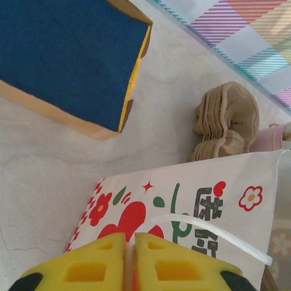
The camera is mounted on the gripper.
<question>right shift needed to reach the blue-lined box at pixel (55, 54)?
1. No
2. Yes</question>
<answer>1. No</answer>
<question>Tell me the along-axis distance from the gripper's tips to the blue-lined box at pixel (55, 54).
1. 28.1 cm
2. 16.3 cm</question>
<answer>1. 28.1 cm</answer>
<question>What's the gripper-frame vertical offset between the gripper's line and the blue-lined box at pixel (55, 54)?
1. 4.2 cm down
2. 4.2 cm up</question>
<answer>2. 4.2 cm up</answer>
